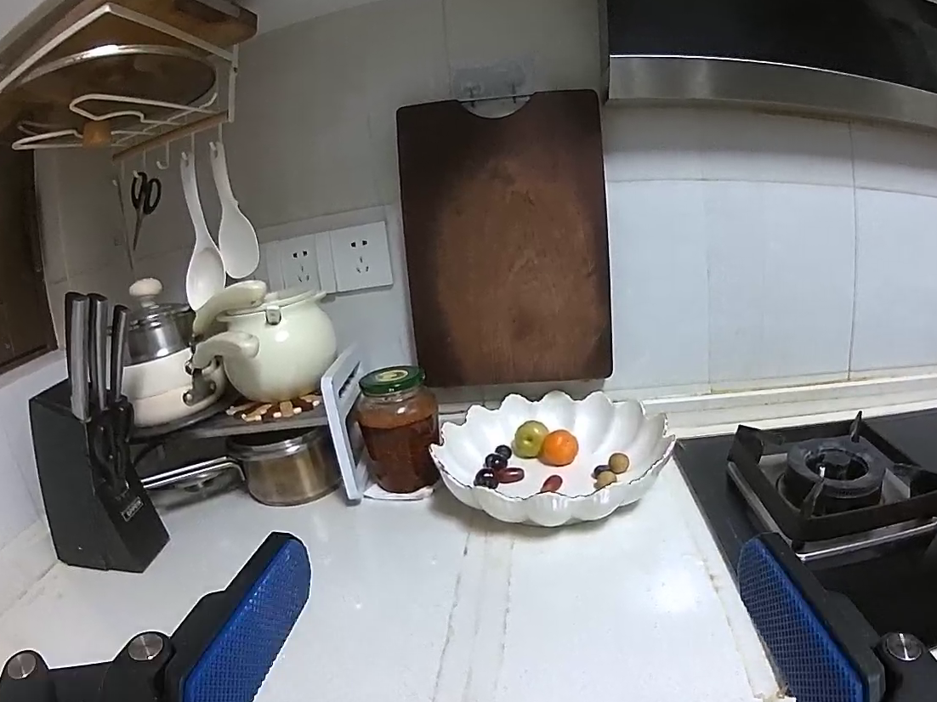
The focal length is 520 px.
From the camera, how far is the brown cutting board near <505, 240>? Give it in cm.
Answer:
65.8cm
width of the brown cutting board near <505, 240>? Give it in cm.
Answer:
26.8cm
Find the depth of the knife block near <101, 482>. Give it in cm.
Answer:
44.2cm
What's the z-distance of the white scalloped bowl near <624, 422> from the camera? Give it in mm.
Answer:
687mm
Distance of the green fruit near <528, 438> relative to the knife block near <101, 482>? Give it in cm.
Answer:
53.9cm
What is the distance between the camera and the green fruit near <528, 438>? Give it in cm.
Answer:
67.5cm
